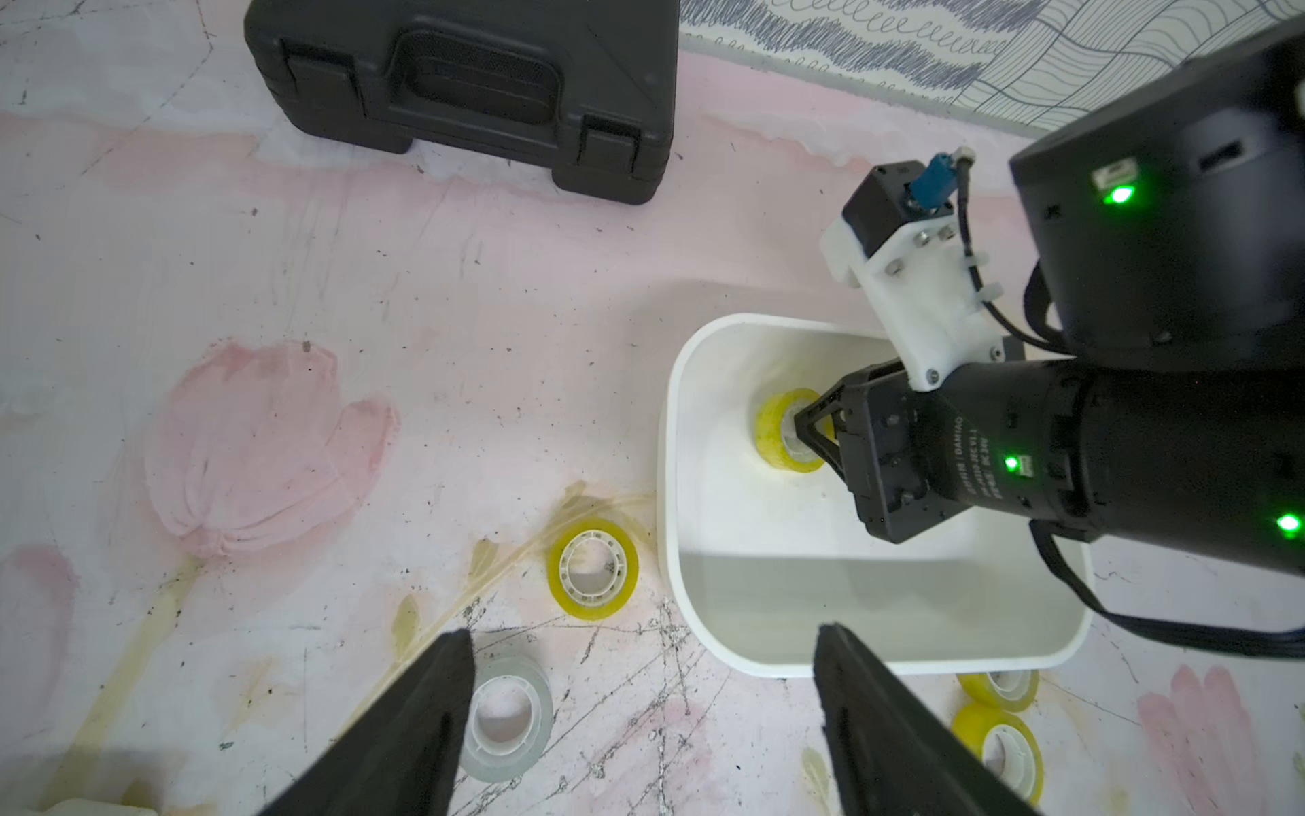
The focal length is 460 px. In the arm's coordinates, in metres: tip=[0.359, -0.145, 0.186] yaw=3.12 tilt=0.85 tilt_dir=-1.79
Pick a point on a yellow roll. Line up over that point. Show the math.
Yellow roll: pixel (582, 604)
Going straight down, the gripper lands at: (581, 611)
Gap right in the image: about 0.000 m
Gap up in the image: about 0.003 m
Image right, in the arm's axes = (cos(yaw), sin(yaw)) = (cos(3.12), sin(3.12)) = (-1.000, 0.022)
Image up, in the arm's axes = (-sin(yaw), cos(yaw)) = (-0.022, -1.000)
Move = gap right * image right + gap up * image up = 0.000 * (-1.000, 0.022) + 0.003 * (-0.022, -1.000) = (0.000, -0.003) m
Target = tip + move = (0.359, -0.145) + (0.000, -0.003) = (0.359, -0.148) m
Length of the move = sqrt(0.000^2 + (-0.003)^2) = 0.003 m
Lined up already (within 0.02 m)? 0.003 < 0.02, so yes
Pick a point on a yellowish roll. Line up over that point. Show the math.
Yellowish roll: pixel (989, 729)
Going straight down, the gripper lands at: (581, 611)
Gap right in the image: about 0.238 m
Gap up in the image: about -0.062 m
Image right, in the arm's axes = (cos(yaw), sin(yaw)) = (cos(3.12), sin(3.12)) = (-1.000, 0.022)
Image up, in the arm's axes = (-sin(yaw), cos(yaw)) = (-0.022, -1.000)
Move = gap right * image right + gap up * image up = 0.238 * (-1.000, 0.022) + (-0.062) * (-0.022, -1.000) = (-0.237, 0.067) m
Target = tip + move = (0.359, -0.145) + (-0.237, 0.067) = (0.122, -0.078) m
Length of the move = sqrt((-0.237)^2 + 0.067^2) = 0.246 m
Lined up already (within 0.02 m)? 0.246 >= 0.02, so no
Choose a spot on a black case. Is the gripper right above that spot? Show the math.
Black case: pixel (527, 80)
Going straight down, the gripper lands at: (581, 611)
Gap right in the image: about -0.050 m
Gap up in the image: about 0.280 m
Image right, in the arm's axes = (cos(yaw), sin(yaw)) = (cos(3.12), sin(3.12)) = (-1.000, 0.022)
Image up, in the arm's axes = (-sin(yaw), cos(yaw)) = (-0.022, -1.000)
Move = gap right * image right + gap up * image up = -0.050 * (-1.000, 0.022) + 0.280 * (-0.022, -1.000) = (0.044, -0.281) m
Target = tip + move = (0.359, -0.145) + (0.044, -0.281) = (0.403, -0.426) m
Length of the move = sqrt(0.044^2 + (-0.281)^2) = 0.284 m
Lined up (within 0.02 m)? 0.284 >= 0.02, so no
